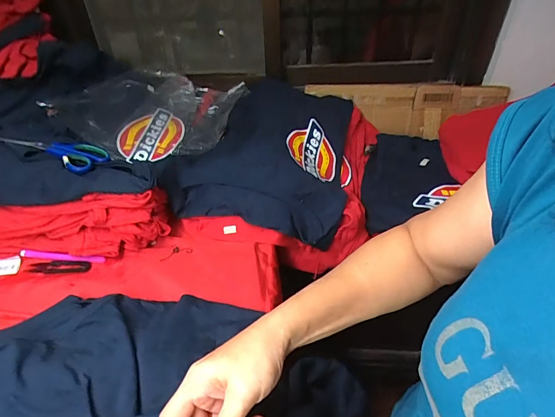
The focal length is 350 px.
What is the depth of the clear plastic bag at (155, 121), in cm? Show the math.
Endpoints: (37, 101), (237, 101)
Physical size ≈ 44.9 cm
Apparent size = 237 - 37 = 200 px
Depth = focal length * physical size / apparent size = 350 * 44.9 / 200 = 78.6 cm
